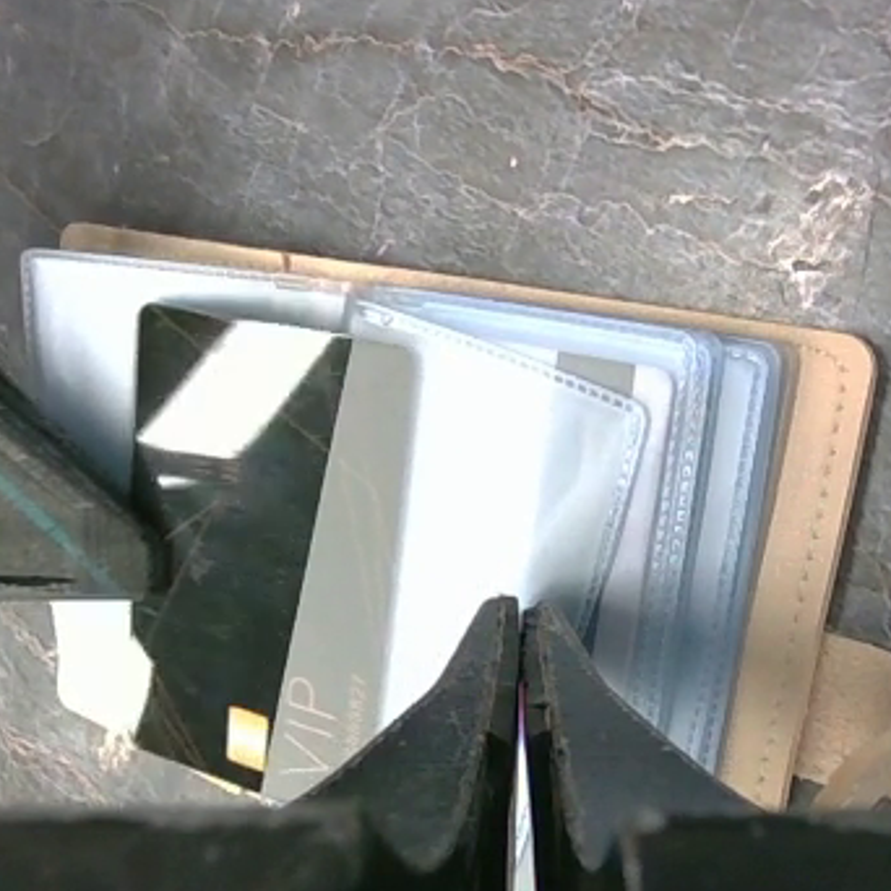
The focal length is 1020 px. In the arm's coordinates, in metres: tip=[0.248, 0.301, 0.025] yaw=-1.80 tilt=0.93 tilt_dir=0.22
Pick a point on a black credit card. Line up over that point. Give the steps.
Black credit card: pixel (240, 566)
Going straight down, the gripper lands at: (571, 606)
Error right in the picture ≈ -0.059 m
Error up in the picture ≈ 0.004 m
Picture right, in the arm's axes = (cos(yaw), sin(yaw)) = (cos(-1.80), sin(-1.80)) = (-0.227, -0.974)
Picture up, in the arm's axes = (-sin(yaw), cos(yaw)) = (0.974, -0.227)
Move = error right * picture right + error up * picture up = -0.059 * (-0.227, -0.974) + 0.004 * (0.974, -0.227) = (0.017, 0.057) m
Goal = tip + move = (0.248, 0.301) + (0.017, 0.057) = (0.265, 0.358) m
Length of the move = sqrt(0.017^2 + 0.057^2) = 0.059 m
Already lined up (within 0.02 m)? 0.059 >= 0.02, so no
